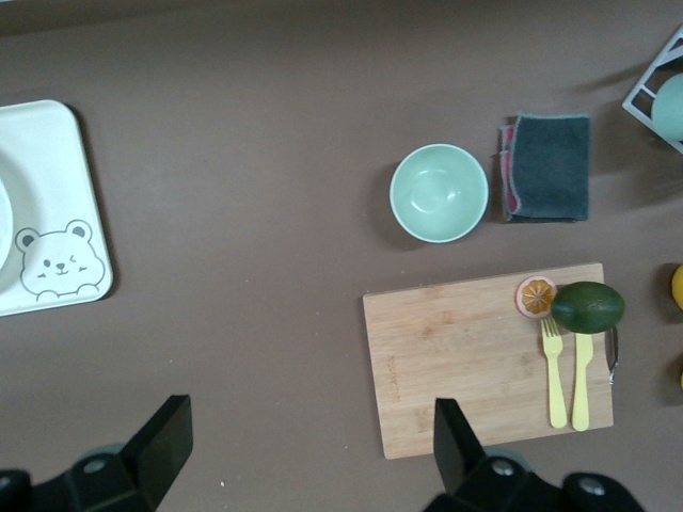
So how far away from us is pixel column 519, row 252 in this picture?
565 millimeters
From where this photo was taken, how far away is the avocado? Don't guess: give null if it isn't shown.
501 millimeters
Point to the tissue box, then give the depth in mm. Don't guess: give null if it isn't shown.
null
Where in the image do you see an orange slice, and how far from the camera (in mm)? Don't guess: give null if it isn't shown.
column 535, row 297, 554 millimeters
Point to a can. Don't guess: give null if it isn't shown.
null
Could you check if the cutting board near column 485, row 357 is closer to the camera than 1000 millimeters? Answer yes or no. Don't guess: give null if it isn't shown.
yes
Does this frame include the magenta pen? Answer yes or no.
no
